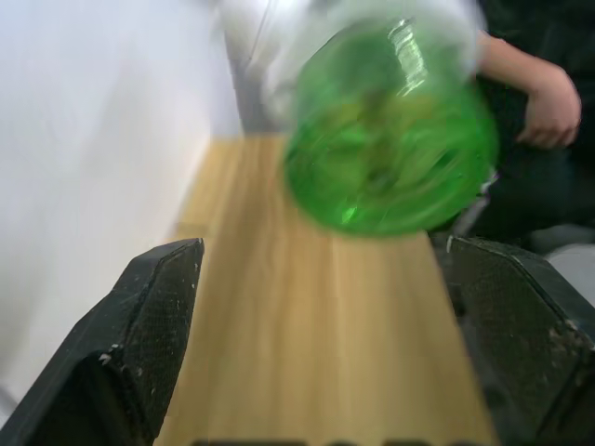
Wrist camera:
Would you say the spot at 559,393 sits under 2.8 centimetres away from the camera? (Y/N)
=> N
what is distance of the spot at 125,282 to the camera
(in cm)
=> 7.1 centimetres
How far is the spot at 486,319 away from the spot at 559,393 in cm?
=> 2.2 centimetres
How far does the camera sit from the spot at 525,349 in cm?
=> 7.1 centimetres
